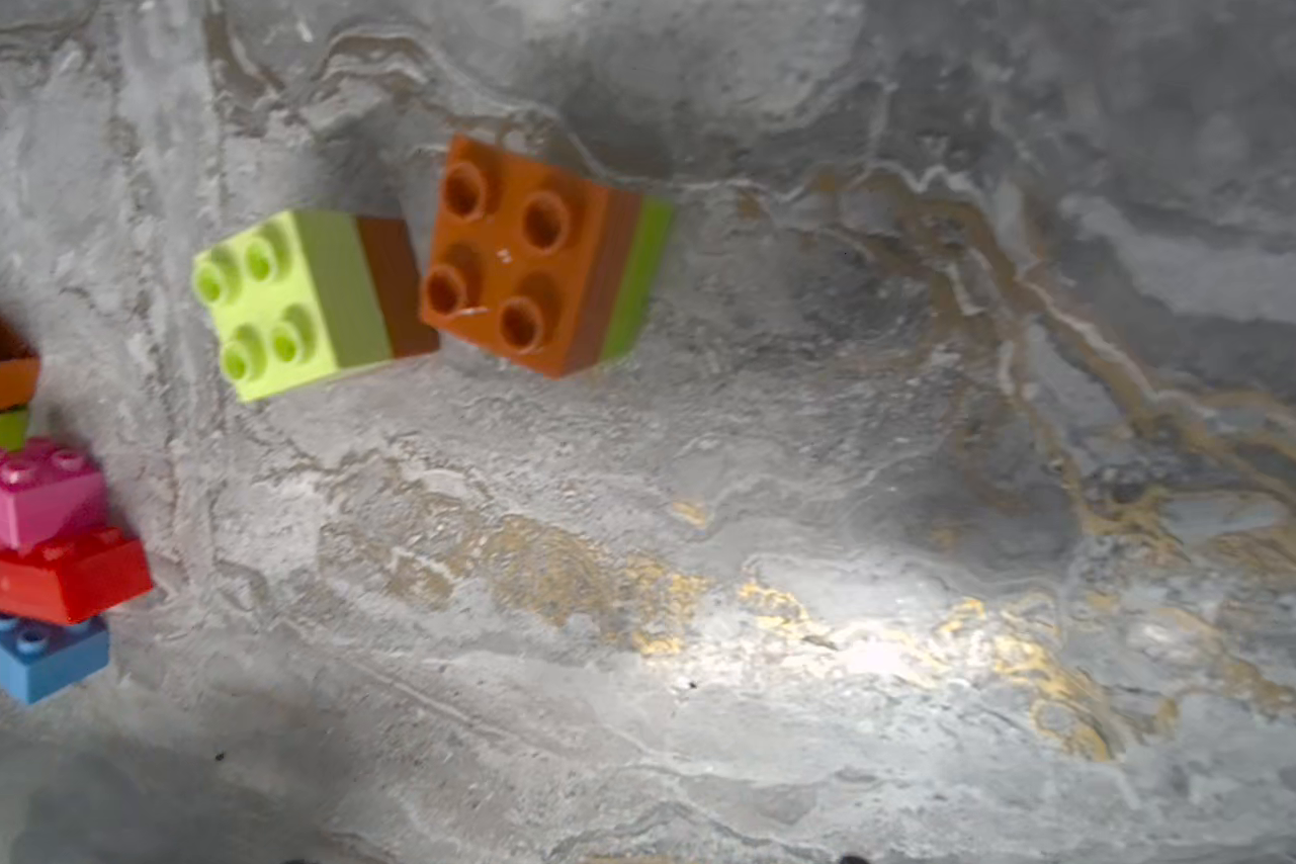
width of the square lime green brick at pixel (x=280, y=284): 1.4 inches
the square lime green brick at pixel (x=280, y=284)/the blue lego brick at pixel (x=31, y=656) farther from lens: the blue lego brick
